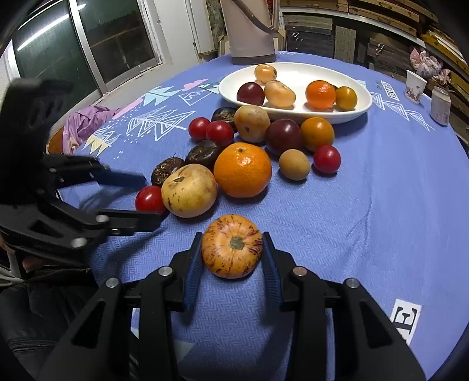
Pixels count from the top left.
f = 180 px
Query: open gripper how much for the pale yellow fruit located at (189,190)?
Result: Looks like 4.4 cm.
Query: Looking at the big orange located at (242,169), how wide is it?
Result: It's about 4.5 cm across.
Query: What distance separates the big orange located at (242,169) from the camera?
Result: Looks like 13.0 cm.
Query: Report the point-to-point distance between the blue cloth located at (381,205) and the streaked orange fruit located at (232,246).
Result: Roughly 14.0 cm.
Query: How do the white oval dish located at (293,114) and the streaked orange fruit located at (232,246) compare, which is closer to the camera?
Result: The streaked orange fruit is nearer.
